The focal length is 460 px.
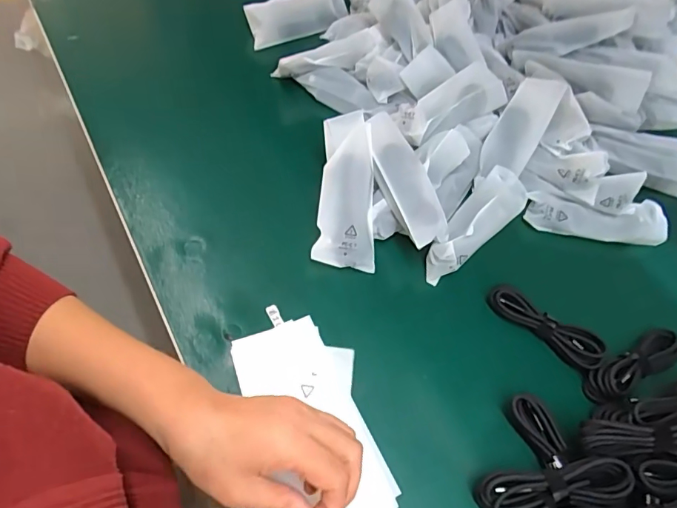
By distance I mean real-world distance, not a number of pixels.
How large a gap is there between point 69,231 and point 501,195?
6.924 ft

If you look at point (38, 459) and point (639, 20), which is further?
point (639, 20)

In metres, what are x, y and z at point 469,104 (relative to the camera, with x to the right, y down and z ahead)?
(0.145, -0.166, 0.510)

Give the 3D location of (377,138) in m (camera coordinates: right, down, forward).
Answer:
(0.041, -0.120, 0.478)

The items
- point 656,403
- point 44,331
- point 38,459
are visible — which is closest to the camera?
point 38,459

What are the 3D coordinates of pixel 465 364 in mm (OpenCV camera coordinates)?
(116, 101, 418)

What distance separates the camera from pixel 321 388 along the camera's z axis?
1.249 feet

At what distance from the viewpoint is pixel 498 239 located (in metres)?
0.49

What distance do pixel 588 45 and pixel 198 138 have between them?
0.62 metres

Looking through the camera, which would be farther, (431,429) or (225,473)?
(431,429)

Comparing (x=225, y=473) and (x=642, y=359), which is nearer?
(x=225, y=473)

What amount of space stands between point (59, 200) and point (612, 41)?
6.939ft

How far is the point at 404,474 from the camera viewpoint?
0.36 meters

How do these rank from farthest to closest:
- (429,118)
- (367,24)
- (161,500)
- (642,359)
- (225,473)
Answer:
(367,24) > (429,118) > (642,359) > (161,500) > (225,473)

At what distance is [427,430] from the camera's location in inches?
15.06

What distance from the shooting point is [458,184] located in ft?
1.64

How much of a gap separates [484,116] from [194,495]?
0.49 meters

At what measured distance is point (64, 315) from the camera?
31.9 cm

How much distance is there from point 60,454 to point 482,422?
1.036 feet

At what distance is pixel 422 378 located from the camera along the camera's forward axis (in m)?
0.41

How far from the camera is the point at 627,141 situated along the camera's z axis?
0.55 metres

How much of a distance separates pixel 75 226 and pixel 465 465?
214.2 centimetres

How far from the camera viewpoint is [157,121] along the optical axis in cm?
81.4
